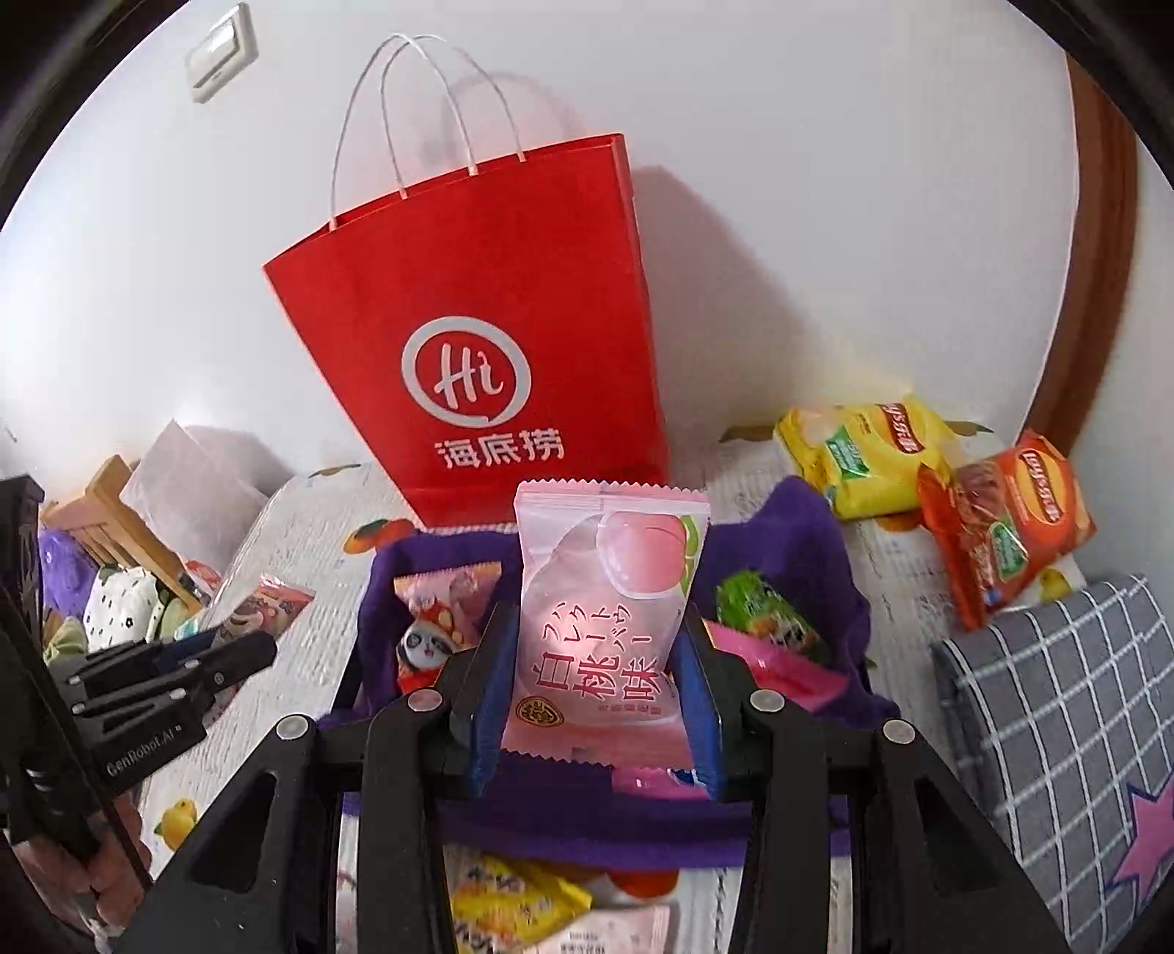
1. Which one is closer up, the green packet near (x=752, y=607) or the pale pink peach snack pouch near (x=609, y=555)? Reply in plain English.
The pale pink peach snack pouch is closer to the camera.
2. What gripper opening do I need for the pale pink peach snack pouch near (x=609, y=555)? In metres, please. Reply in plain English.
Just about 0.04 m.
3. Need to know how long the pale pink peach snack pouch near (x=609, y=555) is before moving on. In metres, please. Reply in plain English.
It comes to about 0.06 m.
